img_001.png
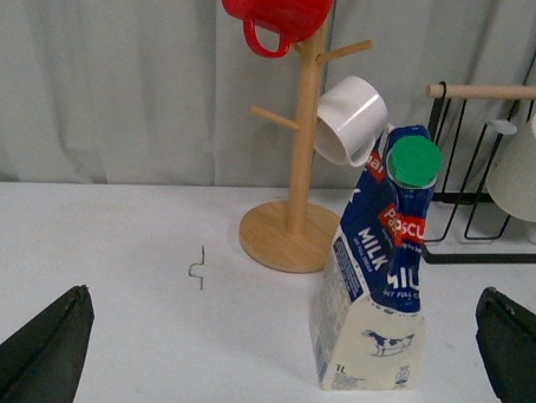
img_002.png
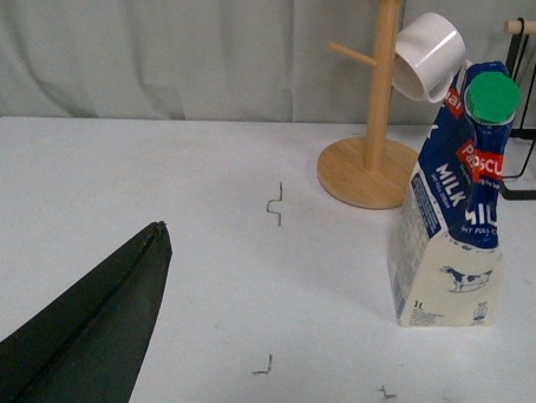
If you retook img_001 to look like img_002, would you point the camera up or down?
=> down
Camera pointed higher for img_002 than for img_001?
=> no
